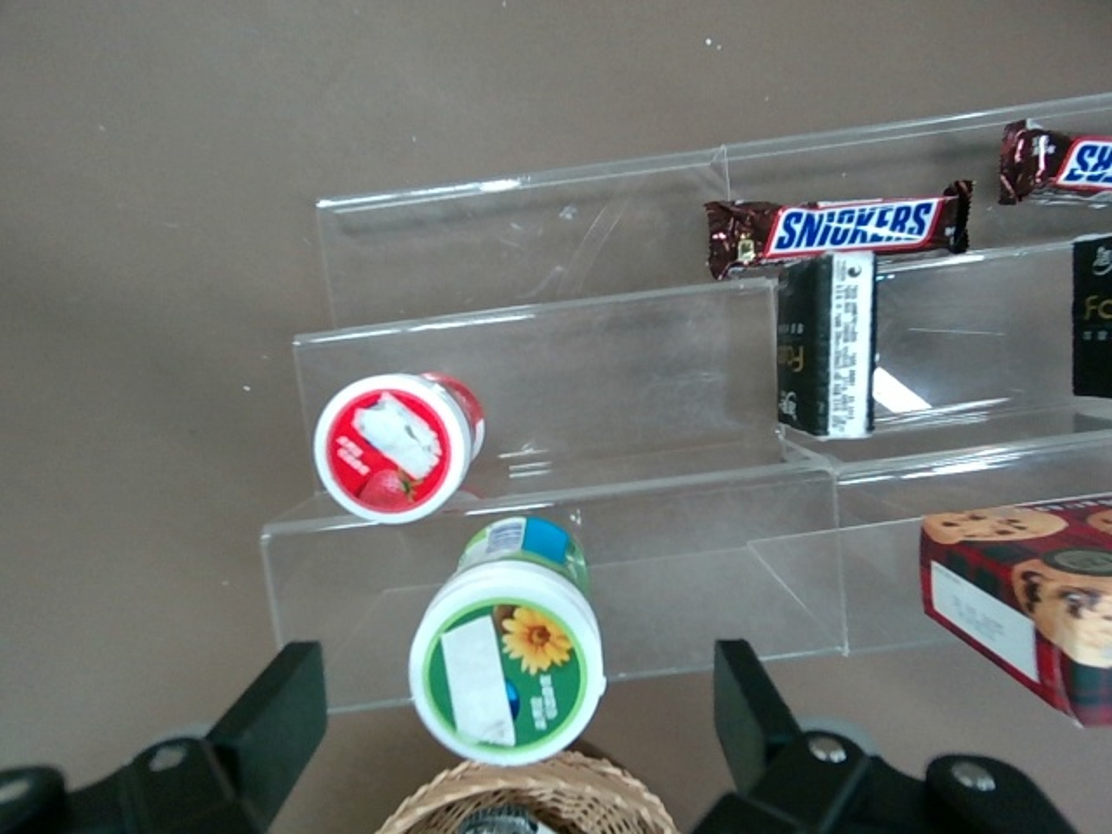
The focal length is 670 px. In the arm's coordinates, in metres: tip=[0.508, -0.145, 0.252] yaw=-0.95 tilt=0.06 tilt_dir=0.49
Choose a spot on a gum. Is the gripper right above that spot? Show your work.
Gum: pixel (506, 671)
Where the gripper would land: (528, 604)
Gap right in the image ~ -0.007 m
Gap up in the image ~ -0.018 m
Image right, in the arm's axes = (cos(yaw), sin(yaw)) = (cos(-0.95), sin(-0.95)) = (0.582, -0.813)
Image up, in the arm's axes = (-sin(yaw), cos(yaw)) = (0.813, 0.582)
Move = gap right * image right + gap up * image up = -0.007 * (0.582, -0.813) + (-0.018) * (0.813, 0.582) = (-0.019, -0.005) m
New position = tip + move = (0.508, -0.145) + (-0.019, -0.005) = (0.489, -0.150) m
Distance to move = sqrt((-0.019)**2 + (-0.005)**2) = 0.01965 m
Lined up (within 0.02 m)? 0.01965 < 0.02, so yes
